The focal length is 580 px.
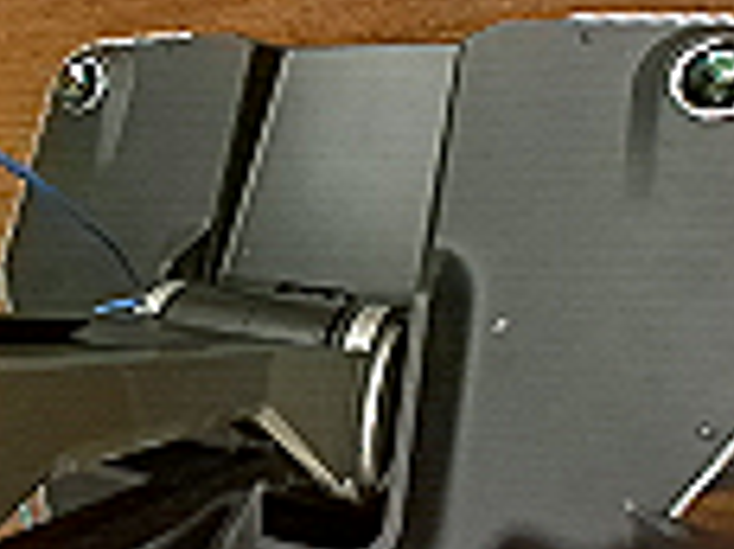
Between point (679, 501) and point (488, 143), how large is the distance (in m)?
0.267

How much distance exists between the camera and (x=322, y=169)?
0.503 meters

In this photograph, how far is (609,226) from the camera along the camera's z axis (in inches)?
15.69

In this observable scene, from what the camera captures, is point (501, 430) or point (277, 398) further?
point (501, 430)

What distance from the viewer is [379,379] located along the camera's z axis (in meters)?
0.332

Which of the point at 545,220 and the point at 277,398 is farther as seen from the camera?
the point at 545,220

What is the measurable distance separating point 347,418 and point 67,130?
42.7 centimetres

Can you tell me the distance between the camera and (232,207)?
0.501 meters

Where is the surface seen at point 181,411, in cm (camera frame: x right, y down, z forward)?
(-6.4, 4.8, 20.0)

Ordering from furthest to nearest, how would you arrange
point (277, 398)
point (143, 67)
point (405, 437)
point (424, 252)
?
point (143, 67), point (424, 252), point (405, 437), point (277, 398)

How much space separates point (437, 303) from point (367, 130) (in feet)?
0.593

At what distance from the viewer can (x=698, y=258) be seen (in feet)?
1.252

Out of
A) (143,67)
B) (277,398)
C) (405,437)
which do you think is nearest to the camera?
(277,398)

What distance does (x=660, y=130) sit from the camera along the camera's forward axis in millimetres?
402

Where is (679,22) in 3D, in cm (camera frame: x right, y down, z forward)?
(22.2, -18.0, 41.2)

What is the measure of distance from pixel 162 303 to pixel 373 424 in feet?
0.524

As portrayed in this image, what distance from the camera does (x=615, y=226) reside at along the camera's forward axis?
398mm

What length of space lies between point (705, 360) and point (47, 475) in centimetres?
36.9

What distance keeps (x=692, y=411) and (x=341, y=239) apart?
0.275m

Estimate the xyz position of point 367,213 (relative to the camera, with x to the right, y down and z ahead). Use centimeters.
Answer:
(0.0, -5.0, 47.7)

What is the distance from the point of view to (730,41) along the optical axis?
1.269 feet

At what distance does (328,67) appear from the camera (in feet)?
1.754

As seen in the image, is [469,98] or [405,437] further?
[469,98]
